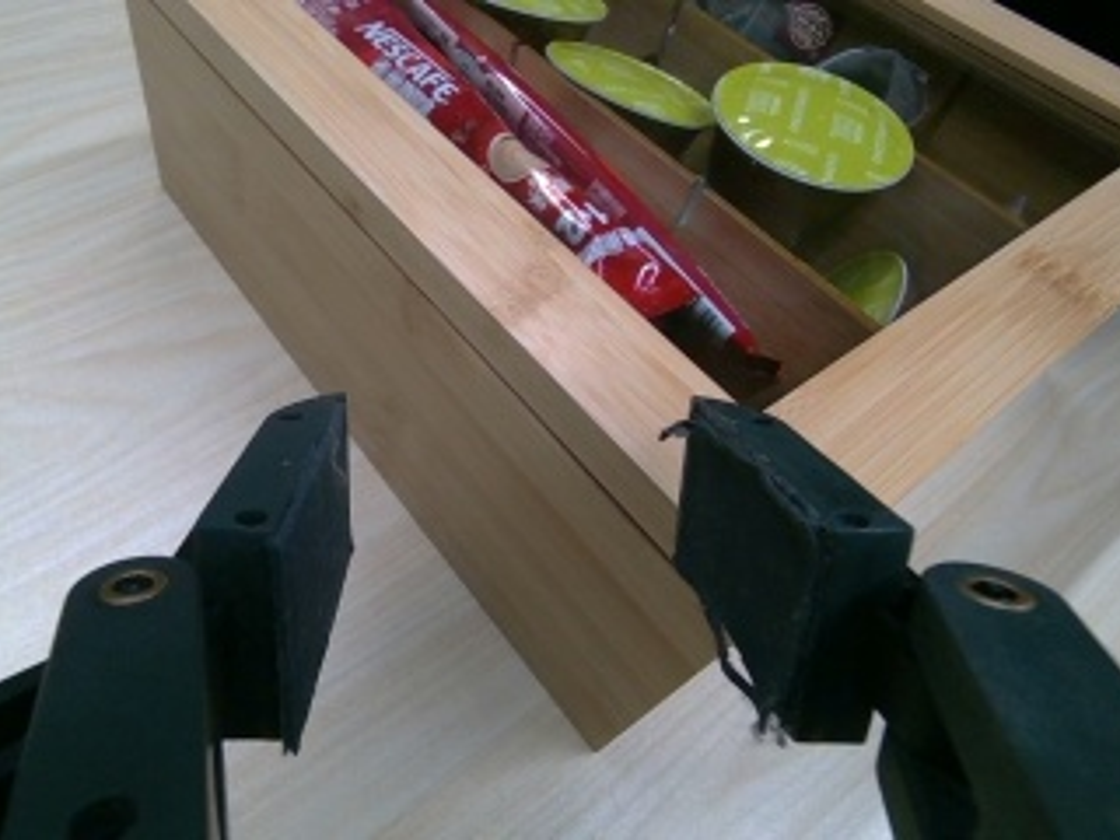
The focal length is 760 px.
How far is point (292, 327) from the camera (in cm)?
21.8
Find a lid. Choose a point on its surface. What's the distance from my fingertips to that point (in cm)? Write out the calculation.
Where the fingertips would meet: pixel (519, 470), depth ~ 11.4 cm
Lid: pixel (806, 124), depth ~ 19.3 cm
Forward = object depth - fingertip depth = 19.3 - 11.4 = 7.9 cm
Right of the fingertips ~ 8.0 cm
Down from the fingertips ~ -8.3 cm
Distance = sqrt(forward**2 + right**2 + down**2) = sqrt(7.9**2 + 8.0**2 + (-8.3)**2) = 14.0 cm
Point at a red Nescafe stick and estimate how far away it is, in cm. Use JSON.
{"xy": [540, 127], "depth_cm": 19.1}
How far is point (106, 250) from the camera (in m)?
0.246
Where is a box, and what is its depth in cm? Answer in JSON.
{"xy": [435, 313], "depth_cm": 14.7}
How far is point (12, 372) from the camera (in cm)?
21.4
